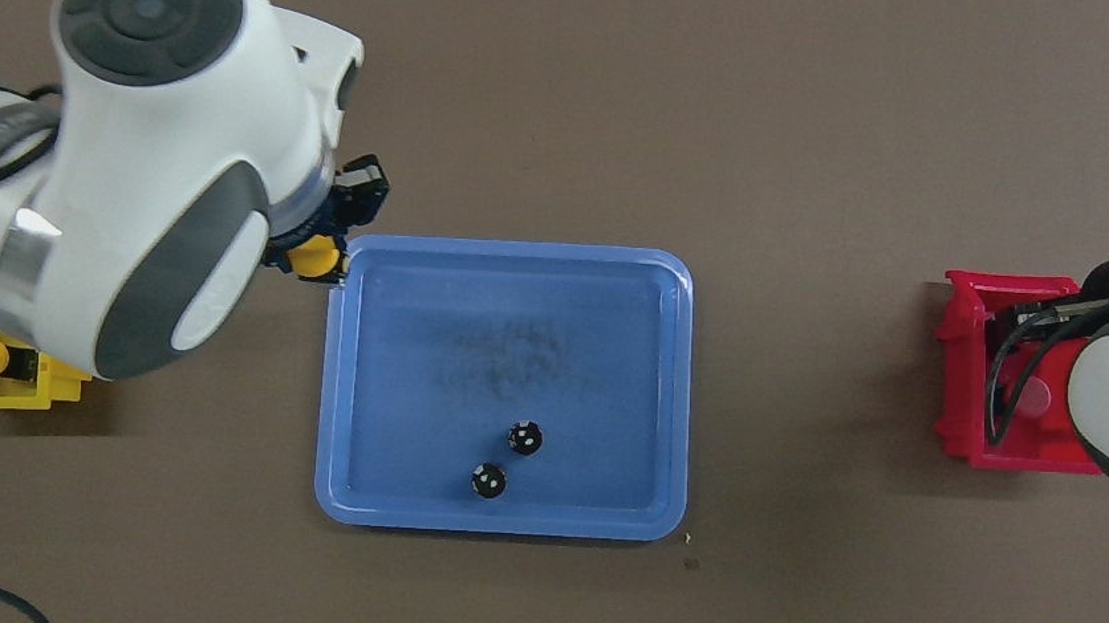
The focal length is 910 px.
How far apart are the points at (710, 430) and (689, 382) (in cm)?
5.3
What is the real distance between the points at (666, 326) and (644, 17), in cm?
30.7
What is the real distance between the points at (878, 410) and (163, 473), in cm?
66.7
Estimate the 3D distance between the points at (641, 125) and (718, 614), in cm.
46.6
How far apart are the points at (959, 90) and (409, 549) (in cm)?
68.8
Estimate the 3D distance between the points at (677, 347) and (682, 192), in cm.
15.3
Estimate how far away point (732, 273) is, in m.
0.865
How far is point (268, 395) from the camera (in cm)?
84.9
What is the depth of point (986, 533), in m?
0.840
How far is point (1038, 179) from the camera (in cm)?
87.7
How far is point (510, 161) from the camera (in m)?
0.879
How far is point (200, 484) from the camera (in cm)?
84.2
